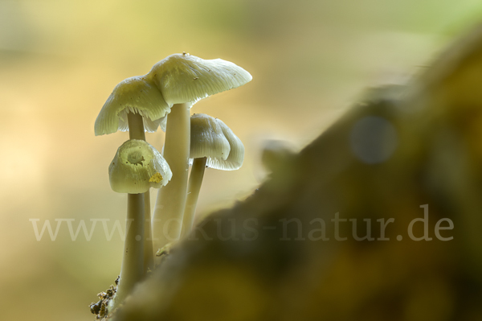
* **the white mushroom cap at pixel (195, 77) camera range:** 12.4 cm.
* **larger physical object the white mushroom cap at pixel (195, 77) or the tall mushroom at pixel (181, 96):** The tall mushroom.
